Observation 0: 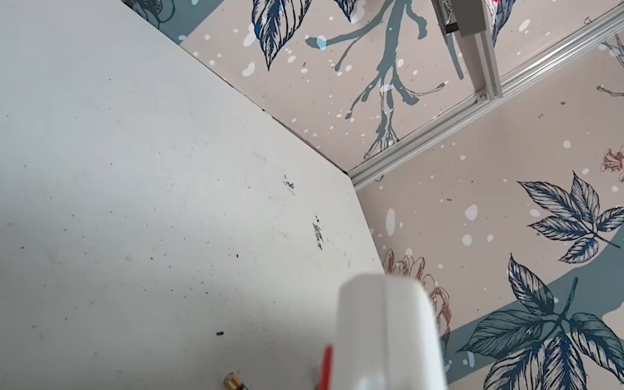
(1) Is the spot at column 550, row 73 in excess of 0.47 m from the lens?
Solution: Yes
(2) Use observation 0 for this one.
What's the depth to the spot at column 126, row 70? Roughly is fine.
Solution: Around 0.45 m
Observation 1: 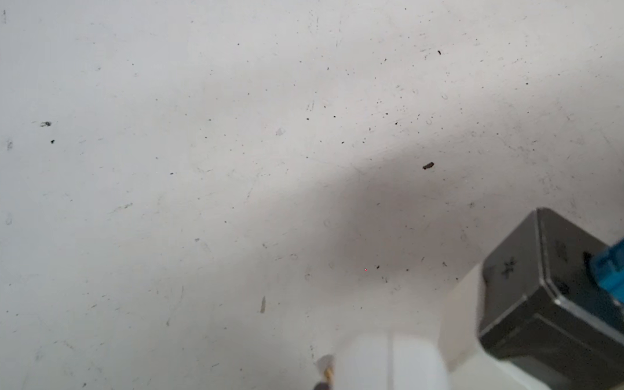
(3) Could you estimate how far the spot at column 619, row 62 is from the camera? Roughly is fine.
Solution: Around 0.26 m
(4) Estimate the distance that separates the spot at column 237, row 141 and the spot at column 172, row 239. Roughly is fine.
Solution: Around 0.07 m
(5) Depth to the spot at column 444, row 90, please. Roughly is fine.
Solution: Around 0.27 m
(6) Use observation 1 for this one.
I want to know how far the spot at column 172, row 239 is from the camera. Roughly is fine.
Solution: Around 0.25 m
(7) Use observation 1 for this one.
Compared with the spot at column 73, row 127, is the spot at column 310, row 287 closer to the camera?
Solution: Yes
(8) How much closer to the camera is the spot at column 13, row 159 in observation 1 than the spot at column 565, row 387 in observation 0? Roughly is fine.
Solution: 0.40 m
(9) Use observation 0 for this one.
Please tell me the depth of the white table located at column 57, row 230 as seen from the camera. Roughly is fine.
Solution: Around 0.30 m
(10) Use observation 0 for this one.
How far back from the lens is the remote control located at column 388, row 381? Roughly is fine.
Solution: Around 0.05 m
